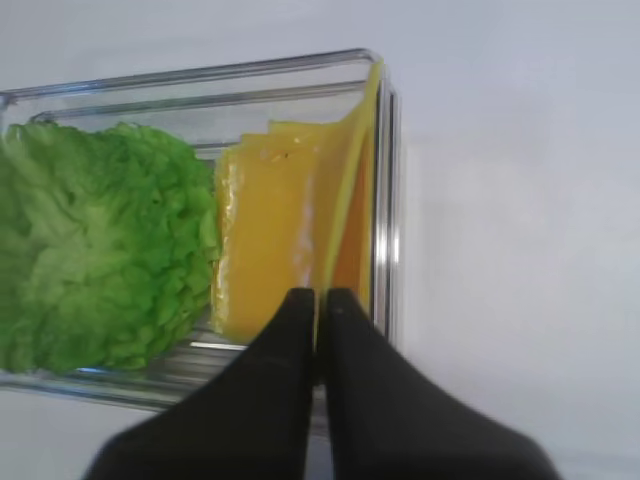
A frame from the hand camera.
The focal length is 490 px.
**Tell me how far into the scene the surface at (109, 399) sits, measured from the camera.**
It's 26.5 cm away.

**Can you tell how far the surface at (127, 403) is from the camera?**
Looks like 26.0 cm.

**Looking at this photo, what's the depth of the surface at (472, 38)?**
23.4 cm.

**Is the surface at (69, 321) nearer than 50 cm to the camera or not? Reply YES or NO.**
YES

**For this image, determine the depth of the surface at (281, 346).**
Looks like 8.7 cm.

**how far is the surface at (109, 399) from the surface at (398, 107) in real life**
21.6 cm or so.

